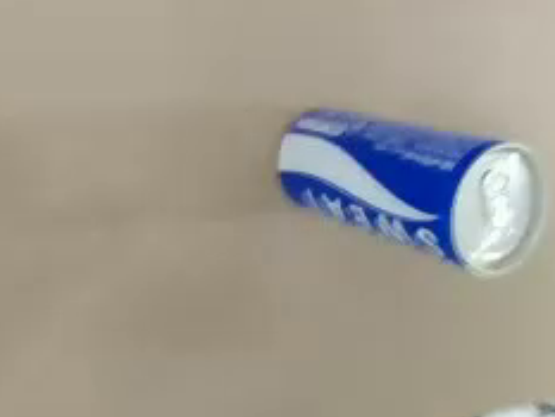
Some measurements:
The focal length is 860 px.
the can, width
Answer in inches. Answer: 1.9 inches
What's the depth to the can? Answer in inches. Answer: 11.9 inches
